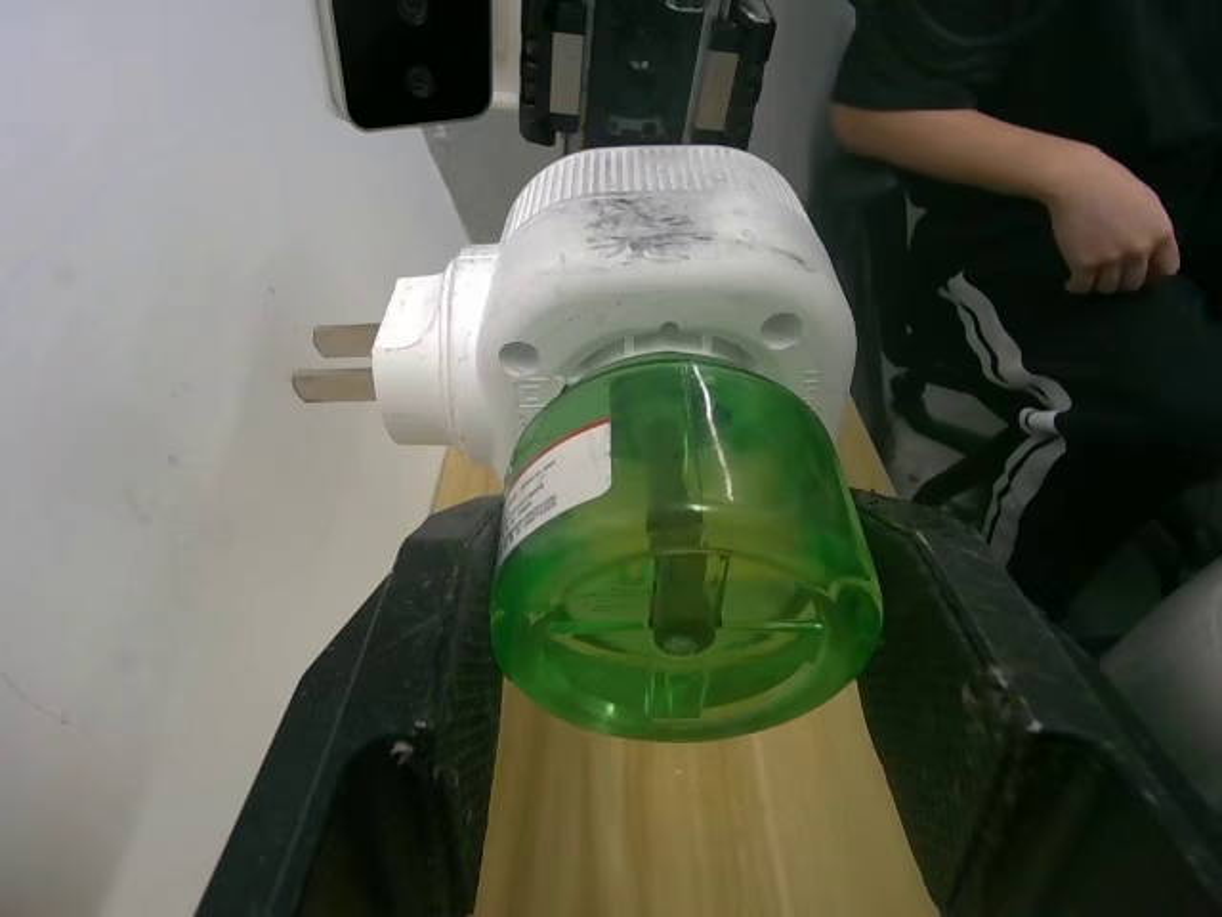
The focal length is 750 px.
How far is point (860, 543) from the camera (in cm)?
7.7
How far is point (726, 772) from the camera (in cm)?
32.7
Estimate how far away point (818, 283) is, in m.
0.09
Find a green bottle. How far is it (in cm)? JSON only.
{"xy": [684, 593], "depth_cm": 7.5}
